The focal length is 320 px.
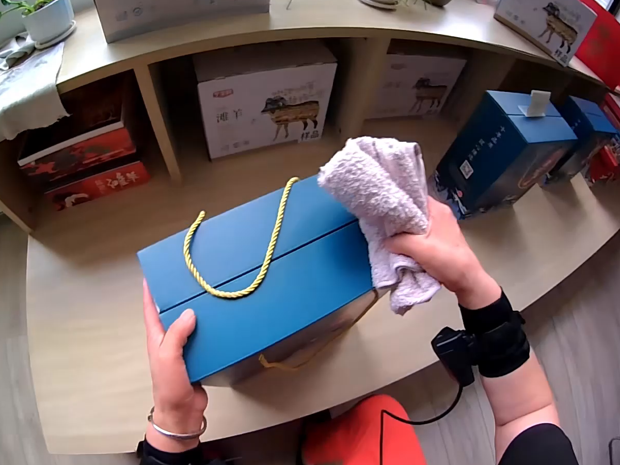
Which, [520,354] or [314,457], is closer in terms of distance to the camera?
[520,354]

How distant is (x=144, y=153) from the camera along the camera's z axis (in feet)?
2.478

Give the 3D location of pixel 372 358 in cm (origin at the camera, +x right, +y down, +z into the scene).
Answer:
(13.7, 26.7, 62.8)

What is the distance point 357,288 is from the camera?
32.8 centimetres

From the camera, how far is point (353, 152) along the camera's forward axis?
0.897 feet

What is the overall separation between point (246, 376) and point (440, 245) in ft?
1.584

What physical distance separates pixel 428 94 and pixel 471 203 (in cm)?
41.4

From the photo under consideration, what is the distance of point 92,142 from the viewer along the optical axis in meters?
0.545

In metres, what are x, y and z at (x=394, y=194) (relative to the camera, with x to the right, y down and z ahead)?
(0.077, -0.035, 0.279)

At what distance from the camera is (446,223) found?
0.992 ft

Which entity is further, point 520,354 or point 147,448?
point 520,354

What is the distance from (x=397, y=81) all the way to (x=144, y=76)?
66.1cm

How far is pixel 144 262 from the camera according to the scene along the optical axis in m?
0.299

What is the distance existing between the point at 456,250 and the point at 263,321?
202mm

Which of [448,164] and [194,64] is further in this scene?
[448,164]

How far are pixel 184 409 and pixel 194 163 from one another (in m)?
0.674

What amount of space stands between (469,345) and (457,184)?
0.572m

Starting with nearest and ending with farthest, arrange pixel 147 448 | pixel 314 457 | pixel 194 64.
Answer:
pixel 147 448 < pixel 194 64 < pixel 314 457

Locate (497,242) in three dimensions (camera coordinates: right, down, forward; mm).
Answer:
(557, 27, 819)

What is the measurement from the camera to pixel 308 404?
22.33 inches

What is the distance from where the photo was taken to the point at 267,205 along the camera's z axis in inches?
13.94

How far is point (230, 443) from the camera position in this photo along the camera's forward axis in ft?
2.415

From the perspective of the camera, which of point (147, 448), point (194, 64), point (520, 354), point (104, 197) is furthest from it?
point (104, 197)
